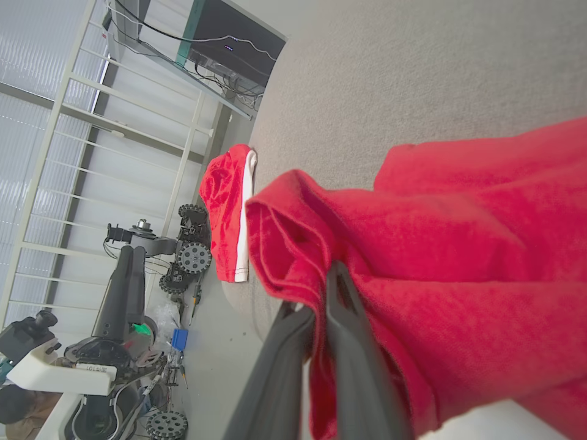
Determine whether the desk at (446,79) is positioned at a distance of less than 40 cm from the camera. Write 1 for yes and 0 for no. 1
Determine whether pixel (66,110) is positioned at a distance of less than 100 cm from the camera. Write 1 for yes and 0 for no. 0
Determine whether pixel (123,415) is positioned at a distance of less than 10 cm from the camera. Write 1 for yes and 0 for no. 0
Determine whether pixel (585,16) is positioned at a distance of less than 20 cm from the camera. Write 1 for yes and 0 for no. 1
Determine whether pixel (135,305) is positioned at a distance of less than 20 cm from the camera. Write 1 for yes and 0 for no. 0
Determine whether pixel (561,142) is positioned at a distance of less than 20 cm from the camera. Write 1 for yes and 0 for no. 1
